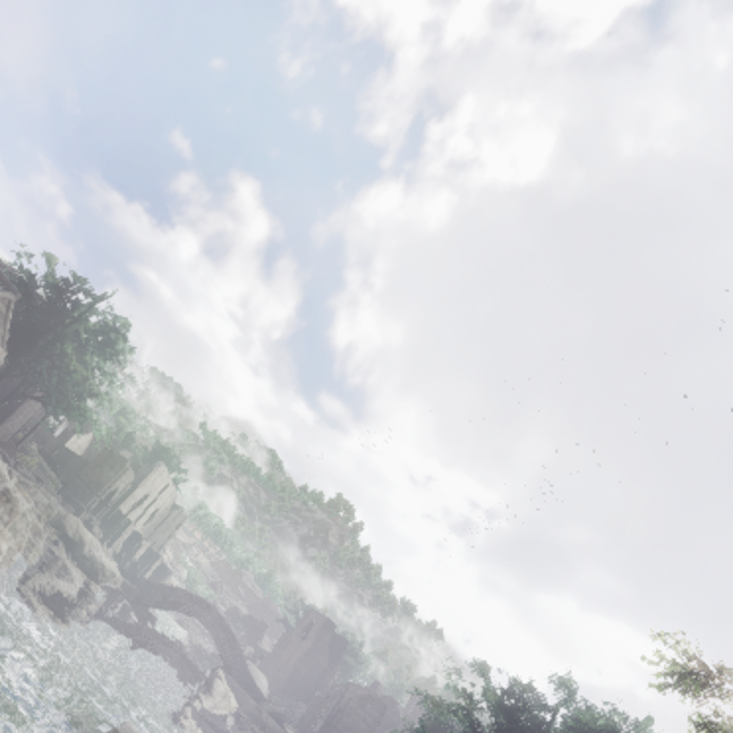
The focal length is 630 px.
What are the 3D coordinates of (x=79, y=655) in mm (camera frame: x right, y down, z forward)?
(-15630, 15039, 35596)

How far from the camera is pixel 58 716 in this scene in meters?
23.6

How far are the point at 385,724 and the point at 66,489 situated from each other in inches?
1659

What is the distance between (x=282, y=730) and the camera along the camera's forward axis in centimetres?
5486

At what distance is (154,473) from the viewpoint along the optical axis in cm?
7186

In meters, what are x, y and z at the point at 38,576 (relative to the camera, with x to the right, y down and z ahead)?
(-19.68, 12.02, 38.38)

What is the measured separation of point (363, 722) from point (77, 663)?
30603 mm

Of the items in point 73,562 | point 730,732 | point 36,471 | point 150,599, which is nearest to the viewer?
point 730,732

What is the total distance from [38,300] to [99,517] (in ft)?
76.4

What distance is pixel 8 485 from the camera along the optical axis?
104ft

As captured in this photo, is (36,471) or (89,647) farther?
(36,471)

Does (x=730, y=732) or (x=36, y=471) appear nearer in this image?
(x=730, y=732)

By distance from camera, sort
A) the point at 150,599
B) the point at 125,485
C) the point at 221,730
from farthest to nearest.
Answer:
the point at 125,485 → the point at 150,599 → the point at 221,730

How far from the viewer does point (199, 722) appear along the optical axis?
44191mm

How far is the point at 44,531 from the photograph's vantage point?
41.4m

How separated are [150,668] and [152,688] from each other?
478 centimetres

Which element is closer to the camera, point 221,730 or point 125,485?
point 221,730

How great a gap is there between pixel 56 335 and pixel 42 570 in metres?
15.1

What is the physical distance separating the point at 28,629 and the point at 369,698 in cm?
3447

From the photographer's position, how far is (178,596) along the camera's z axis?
5921 centimetres

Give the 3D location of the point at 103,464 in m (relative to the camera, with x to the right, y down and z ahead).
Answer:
(-25.01, 8.59, 59.54)

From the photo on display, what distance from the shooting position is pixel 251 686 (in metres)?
58.1

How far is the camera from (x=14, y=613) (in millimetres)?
31481
